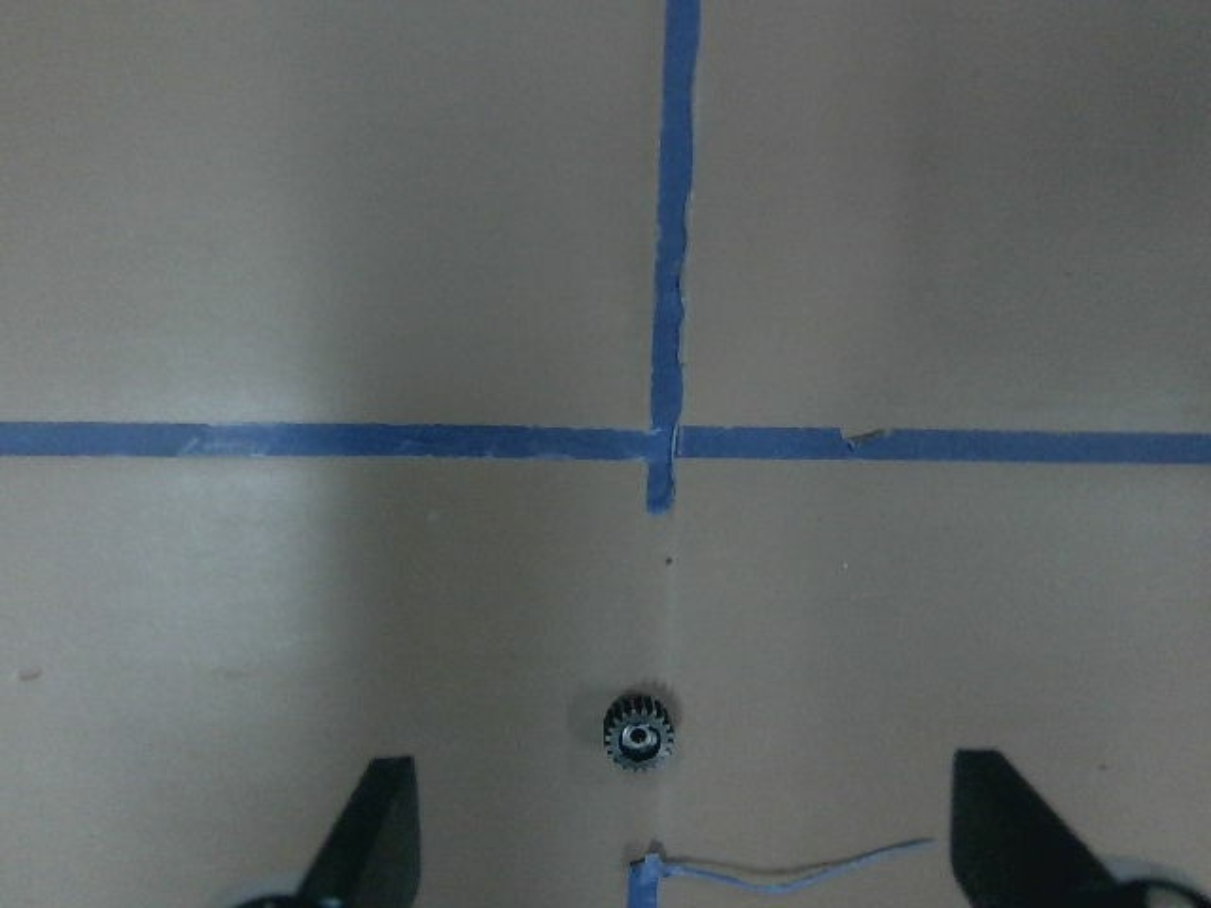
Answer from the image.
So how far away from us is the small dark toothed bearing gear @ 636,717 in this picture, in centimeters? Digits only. 27
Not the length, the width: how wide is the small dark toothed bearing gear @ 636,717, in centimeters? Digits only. 2
